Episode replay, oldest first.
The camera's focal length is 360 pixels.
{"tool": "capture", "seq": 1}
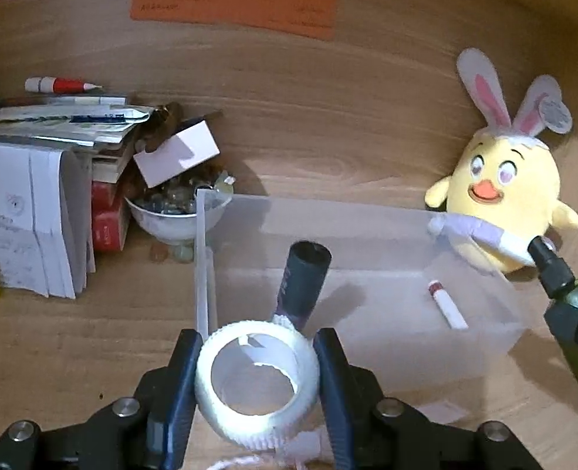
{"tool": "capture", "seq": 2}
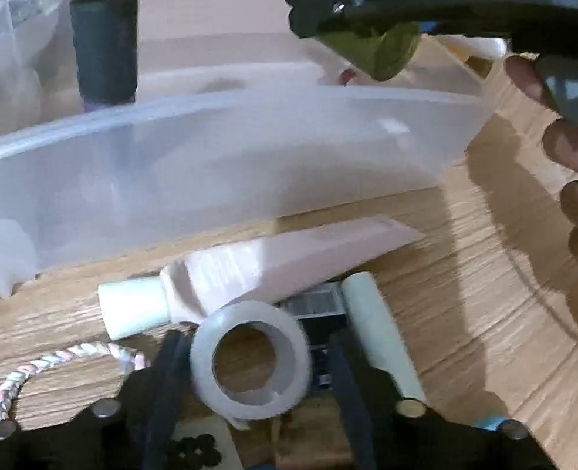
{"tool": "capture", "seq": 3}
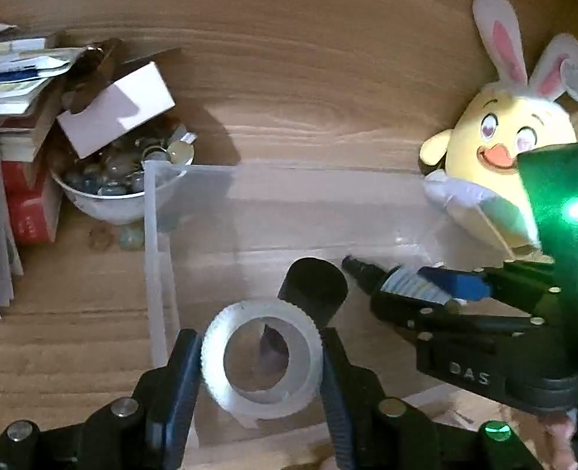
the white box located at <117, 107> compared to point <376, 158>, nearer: The white box located at <117, 107>
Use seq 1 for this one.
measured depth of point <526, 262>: 33 cm
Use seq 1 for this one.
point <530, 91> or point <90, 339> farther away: Point <530, 91>
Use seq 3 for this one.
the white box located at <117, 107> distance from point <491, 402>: 34 cm
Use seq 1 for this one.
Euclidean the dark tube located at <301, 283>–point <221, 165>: 23 cm
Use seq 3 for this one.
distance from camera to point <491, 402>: 23 cm
